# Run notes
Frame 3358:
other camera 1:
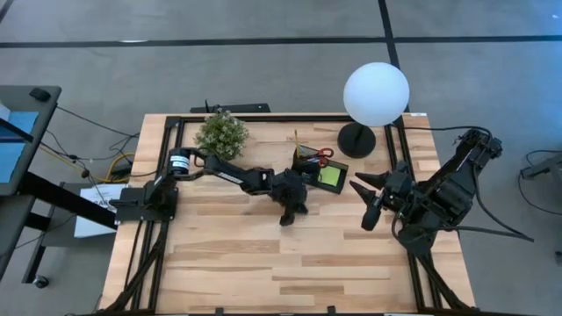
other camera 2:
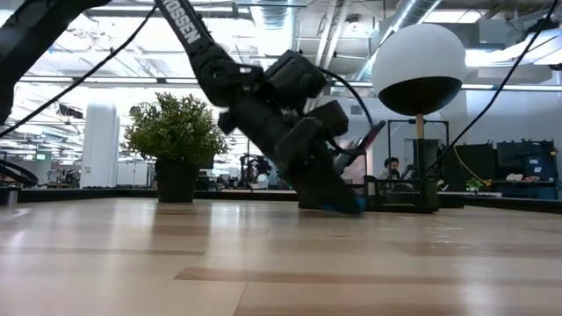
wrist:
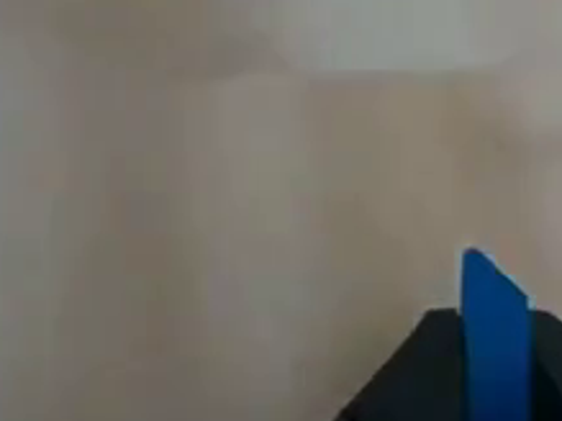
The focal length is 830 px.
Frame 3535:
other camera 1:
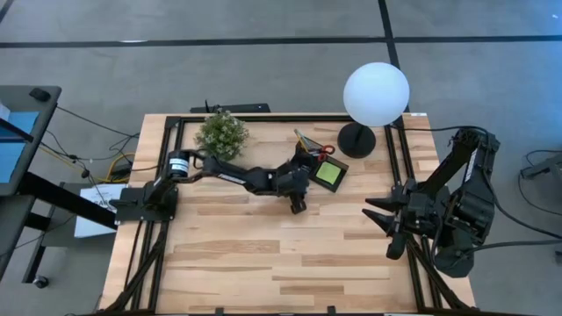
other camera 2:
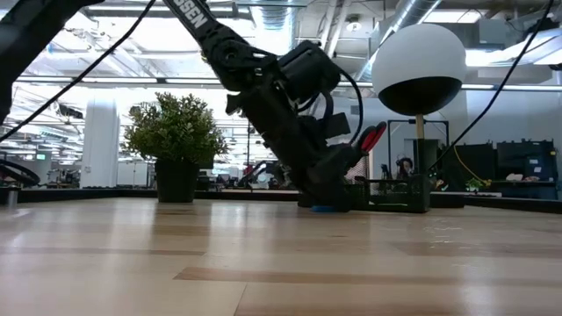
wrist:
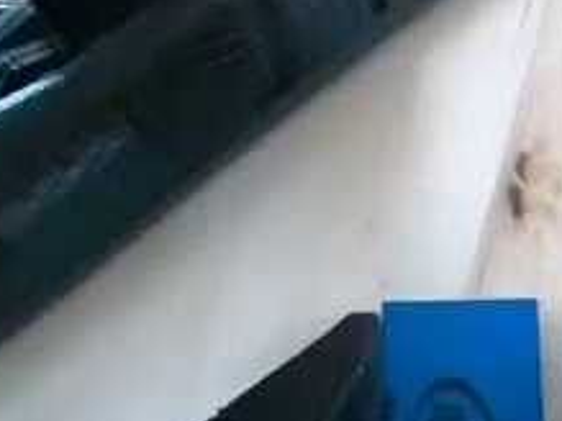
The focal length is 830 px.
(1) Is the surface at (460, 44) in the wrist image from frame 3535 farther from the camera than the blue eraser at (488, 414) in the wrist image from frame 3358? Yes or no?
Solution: yes
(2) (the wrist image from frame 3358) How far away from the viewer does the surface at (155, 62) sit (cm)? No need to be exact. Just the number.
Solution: 13
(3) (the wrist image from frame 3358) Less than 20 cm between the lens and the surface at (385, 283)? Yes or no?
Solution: yes
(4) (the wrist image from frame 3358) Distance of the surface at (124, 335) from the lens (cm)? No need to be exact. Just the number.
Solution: 11
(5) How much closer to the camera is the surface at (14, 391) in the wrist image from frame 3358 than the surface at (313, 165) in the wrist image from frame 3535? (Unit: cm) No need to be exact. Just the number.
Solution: 2
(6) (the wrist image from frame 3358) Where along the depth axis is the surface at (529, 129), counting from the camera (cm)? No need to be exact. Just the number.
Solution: 13
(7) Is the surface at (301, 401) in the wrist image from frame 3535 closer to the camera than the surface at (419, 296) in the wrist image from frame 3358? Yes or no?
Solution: yes
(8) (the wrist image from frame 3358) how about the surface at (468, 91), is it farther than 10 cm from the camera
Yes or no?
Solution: yes
